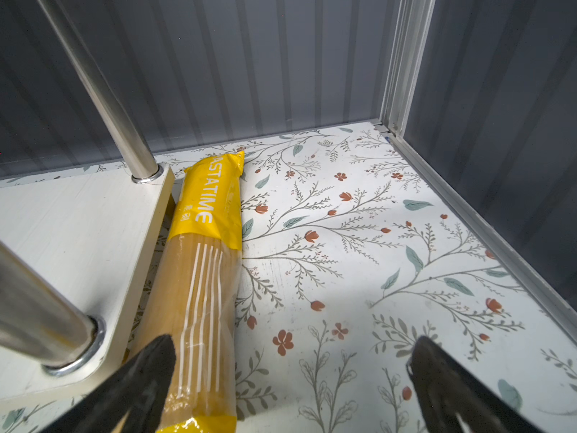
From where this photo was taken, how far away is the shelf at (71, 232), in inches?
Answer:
7.9 inches.
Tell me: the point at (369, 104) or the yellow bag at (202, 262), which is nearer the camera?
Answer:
The yellow bag at (202, 262).
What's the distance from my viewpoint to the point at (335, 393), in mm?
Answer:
168 millimetres.
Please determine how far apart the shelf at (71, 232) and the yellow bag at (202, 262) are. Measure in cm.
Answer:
10.9 centimetres.
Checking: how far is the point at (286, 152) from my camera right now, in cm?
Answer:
38.4 centimetres.
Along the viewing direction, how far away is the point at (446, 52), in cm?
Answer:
32.9 centimetres.
